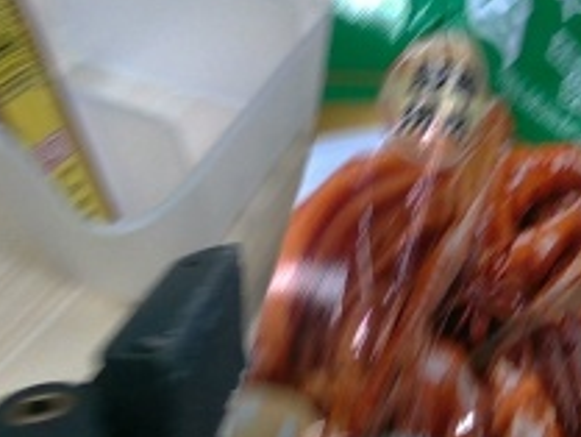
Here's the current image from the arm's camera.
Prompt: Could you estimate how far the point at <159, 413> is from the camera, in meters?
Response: 0.071

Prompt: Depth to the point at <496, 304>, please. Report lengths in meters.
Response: 0.143

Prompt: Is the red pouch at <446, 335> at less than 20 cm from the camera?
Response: yes

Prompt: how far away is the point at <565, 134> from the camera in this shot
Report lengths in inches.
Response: 6.2

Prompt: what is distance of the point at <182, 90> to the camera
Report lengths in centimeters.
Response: 29.8

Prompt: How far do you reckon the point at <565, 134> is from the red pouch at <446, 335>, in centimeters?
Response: 6.5

